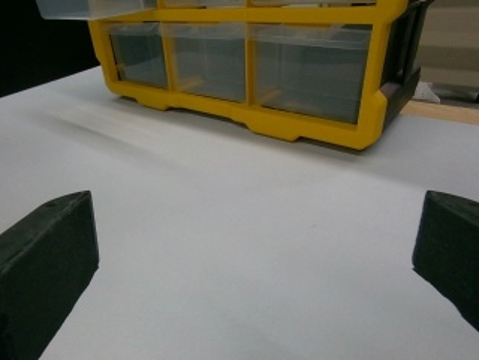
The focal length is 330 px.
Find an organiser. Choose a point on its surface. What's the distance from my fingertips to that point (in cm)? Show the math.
Where the fingertips would meet: at (251, 198), depth: about 11.2 cm
Organiser: at (301, 69), depth: about 30.3 cm
Ahead = object depth - fingertip depth = 30.3 - 11.2 = 19.1 cm
Right of the fingertips: about 6.2 cm
Down from the fingertips: about -10.9 cm
Straight-line distance = sqrt(ahead^2 + right^2 + down^2) = sqrt(19.1^2 + 6.2^2 + (-10.9)^2) = 22.8 cm
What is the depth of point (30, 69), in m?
0.86
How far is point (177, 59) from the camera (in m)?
0.39
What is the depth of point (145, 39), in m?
0.41
